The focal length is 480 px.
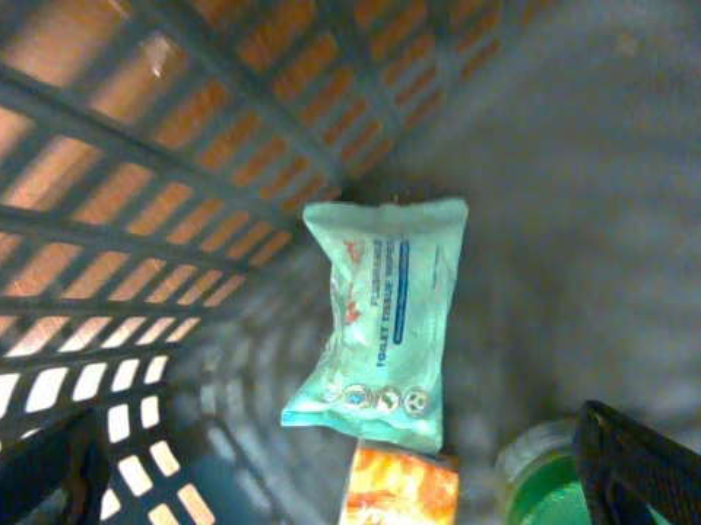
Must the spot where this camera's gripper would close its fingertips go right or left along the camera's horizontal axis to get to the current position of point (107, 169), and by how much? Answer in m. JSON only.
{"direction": "left", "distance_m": 0.071}

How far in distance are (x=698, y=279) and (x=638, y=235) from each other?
0.110 ft

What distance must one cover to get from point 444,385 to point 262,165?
150 mm

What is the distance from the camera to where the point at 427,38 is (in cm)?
19.3

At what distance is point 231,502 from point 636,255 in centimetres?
25.6

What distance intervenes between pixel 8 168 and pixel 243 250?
12.2 centimetres

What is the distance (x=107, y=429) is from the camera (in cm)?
23.8

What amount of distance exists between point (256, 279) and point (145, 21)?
0.557 ft

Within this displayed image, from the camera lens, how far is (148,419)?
26.3cm

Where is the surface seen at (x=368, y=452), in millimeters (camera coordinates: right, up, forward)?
(9, -96, 237)

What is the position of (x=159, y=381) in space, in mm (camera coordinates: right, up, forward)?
(-111, -69, 274)

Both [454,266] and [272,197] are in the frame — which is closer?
[272,197]

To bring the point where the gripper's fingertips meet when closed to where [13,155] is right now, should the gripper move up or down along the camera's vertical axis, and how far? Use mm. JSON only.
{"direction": "up", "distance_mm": 61}

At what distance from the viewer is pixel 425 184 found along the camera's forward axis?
259 millimetres

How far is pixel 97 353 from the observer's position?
0.712 feet

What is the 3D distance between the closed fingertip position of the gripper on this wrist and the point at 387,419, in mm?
140

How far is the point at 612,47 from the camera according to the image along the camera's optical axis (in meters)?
0.238

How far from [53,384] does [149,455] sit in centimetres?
7.6

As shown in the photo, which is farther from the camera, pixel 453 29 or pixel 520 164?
pixel 520 164

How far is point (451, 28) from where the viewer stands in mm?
198

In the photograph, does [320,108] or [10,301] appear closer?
[10,301]

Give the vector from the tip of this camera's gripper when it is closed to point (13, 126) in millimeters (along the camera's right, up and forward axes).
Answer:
(-79, 67, 17)

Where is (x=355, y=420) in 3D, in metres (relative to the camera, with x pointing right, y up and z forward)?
(0.002, -0.076, 0.228)

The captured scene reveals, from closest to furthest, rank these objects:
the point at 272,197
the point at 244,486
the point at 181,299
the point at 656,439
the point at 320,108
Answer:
the point at 656,439 → the point at 320,108 → the point at 272,197 → the point at 181,299 → the point at 244,486

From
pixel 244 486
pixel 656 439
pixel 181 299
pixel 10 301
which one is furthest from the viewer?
pixel 244 486

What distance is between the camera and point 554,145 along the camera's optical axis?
0.246 metres

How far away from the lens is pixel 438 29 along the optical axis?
0.193 meters
